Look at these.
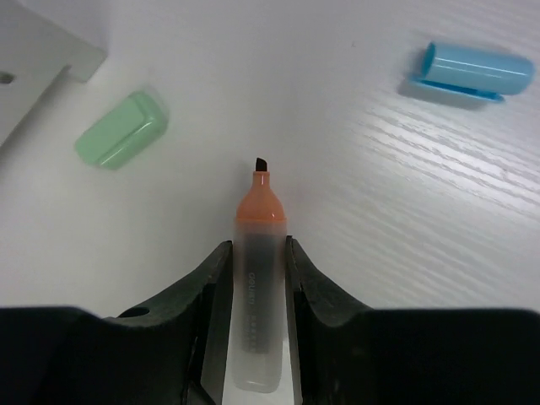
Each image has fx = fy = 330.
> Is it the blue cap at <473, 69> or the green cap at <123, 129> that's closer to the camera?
the blue cap
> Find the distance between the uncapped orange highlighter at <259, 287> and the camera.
144 mm
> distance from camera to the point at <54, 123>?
181 mm
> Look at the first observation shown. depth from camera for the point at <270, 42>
162 mm
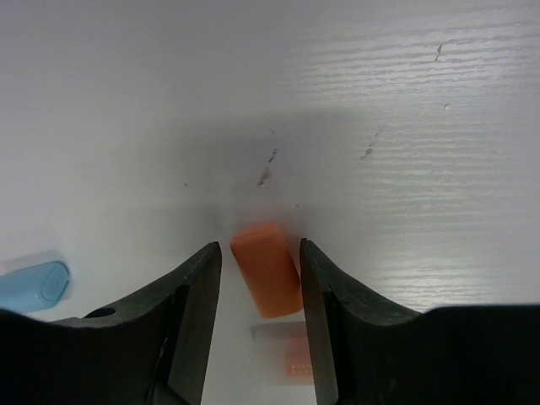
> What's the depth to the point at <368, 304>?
77 mm
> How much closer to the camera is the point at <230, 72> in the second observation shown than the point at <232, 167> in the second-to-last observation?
30 mm
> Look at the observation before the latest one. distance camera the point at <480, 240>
155 mm
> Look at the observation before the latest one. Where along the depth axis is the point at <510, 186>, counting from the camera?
152 mm
